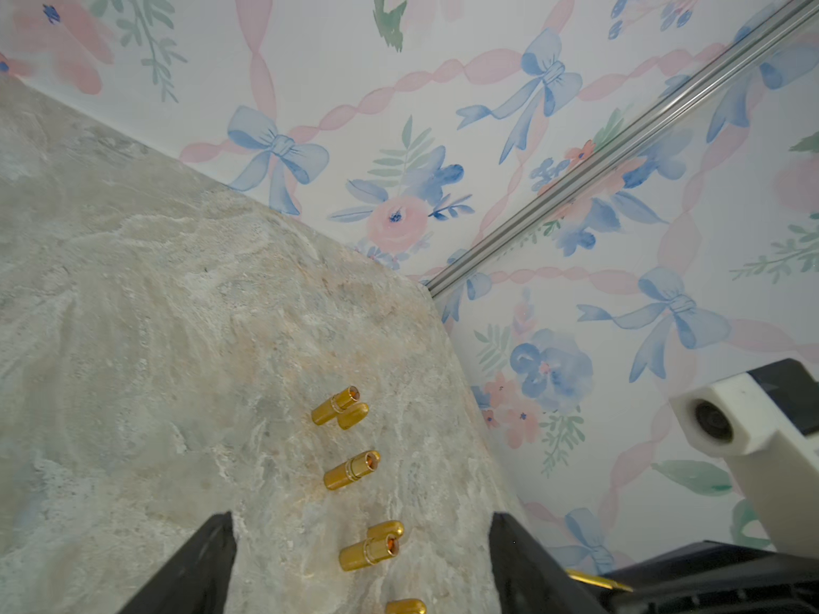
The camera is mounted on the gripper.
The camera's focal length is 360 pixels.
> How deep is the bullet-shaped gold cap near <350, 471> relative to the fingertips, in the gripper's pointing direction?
184 mm ahead.
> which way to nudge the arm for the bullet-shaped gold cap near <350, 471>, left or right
Left, as far as I can tell.
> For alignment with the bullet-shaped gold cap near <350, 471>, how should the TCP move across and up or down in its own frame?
It's 12 mm left and 185 mm down.
